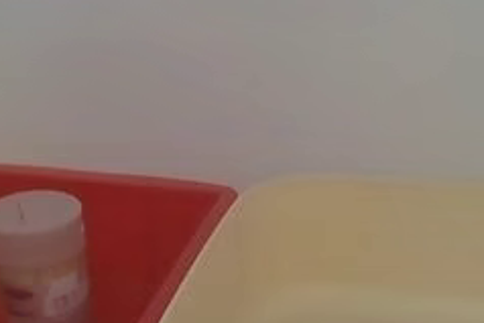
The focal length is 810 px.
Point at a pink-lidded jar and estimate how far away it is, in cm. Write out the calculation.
Pixel: (35, 238)
Opposite edges: (1, 281), (86, 271)
Size in the image = √((86 - 1)² + (281 - 271)²) = 86 px
Real size ≈ 4.2 cm
Distance = focal length × real size / size in the image = 810 × 4.2 / 86 = 39.6 cm
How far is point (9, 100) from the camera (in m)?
0.57
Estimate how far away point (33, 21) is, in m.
0.54
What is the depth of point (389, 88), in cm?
50.6
